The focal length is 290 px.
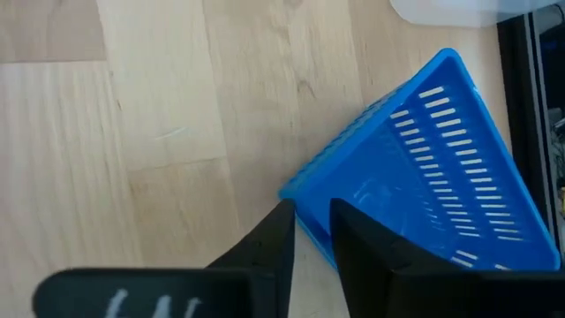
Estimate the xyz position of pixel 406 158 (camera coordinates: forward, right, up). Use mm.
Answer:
(190, 82, 1)

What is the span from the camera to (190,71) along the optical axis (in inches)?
5.49

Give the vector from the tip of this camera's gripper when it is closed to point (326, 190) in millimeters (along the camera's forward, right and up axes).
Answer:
(54, 14, 1)

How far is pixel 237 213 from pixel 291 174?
37 mm

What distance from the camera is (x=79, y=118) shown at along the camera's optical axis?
0.120 m

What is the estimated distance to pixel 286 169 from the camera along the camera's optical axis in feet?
0.522

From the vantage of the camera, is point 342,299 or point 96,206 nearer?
point 96,206

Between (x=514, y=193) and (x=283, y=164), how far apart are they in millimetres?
129

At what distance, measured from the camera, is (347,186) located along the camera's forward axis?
170mm

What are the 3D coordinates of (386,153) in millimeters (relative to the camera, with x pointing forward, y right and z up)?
(182, 65, 4)

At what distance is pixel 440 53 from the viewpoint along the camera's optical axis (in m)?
0.127

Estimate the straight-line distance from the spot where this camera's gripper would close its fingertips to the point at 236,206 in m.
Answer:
0.051

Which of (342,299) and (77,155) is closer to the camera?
(77,155)

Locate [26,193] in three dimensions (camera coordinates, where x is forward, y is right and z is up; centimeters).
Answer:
(11.2, -10.2, -1.3)

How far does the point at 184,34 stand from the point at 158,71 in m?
0.023

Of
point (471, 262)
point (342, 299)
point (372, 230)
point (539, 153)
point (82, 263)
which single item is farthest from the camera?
point (539, 153)

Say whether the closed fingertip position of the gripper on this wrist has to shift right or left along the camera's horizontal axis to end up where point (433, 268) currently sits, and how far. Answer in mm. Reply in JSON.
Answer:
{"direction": "right", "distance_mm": 20}

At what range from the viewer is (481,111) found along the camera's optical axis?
0.141 metres

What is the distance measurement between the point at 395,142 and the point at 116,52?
163 millimetres

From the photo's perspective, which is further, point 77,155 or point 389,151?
point 389,151

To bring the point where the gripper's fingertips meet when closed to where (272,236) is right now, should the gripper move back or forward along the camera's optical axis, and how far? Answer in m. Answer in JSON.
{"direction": "back", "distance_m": 0.037}

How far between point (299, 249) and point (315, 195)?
3.2 centimetres

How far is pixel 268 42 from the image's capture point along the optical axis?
15.7 centimetres

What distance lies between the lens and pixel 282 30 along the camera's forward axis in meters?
0.161

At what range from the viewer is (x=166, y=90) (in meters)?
0.135

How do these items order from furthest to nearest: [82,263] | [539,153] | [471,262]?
[539,153]
[471,262]
[82,263]

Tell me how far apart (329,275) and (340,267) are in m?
0.085
